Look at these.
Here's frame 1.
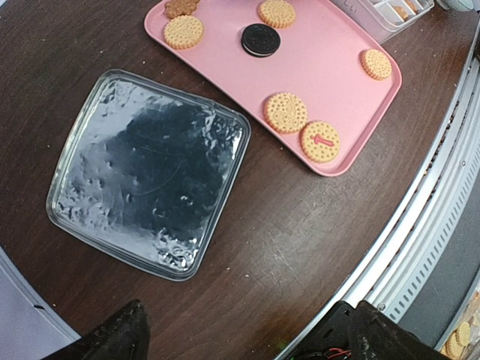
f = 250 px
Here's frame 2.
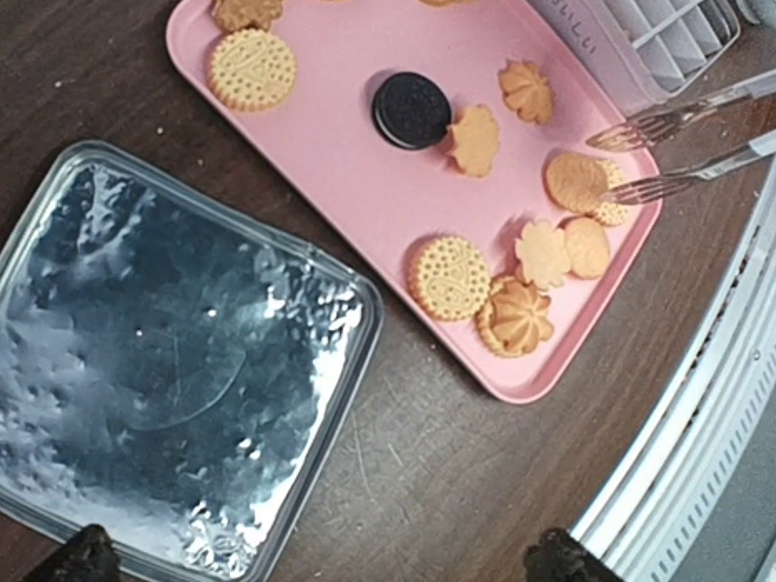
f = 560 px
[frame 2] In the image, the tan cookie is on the left.
